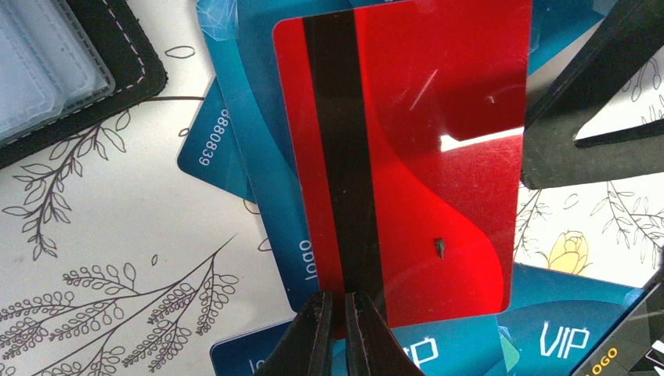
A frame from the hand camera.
In the end effector frame, the vertical misalignment between the approach axis and the black card holder at (x=106, y=19) is 0.074 metres up.
You point straight at the red credit card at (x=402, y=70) after moving 0.013 metres right and 0.063 metres up.
To line up with the black card holder at (x=106, y=19), the gripper must shift left.
The fingertips would come level with the black card holder at (x=106, y=19) after a forward move of 0.012 metres.
Measured along the approach axis, the fingertips are short of the red credit card by 0.007 metres.
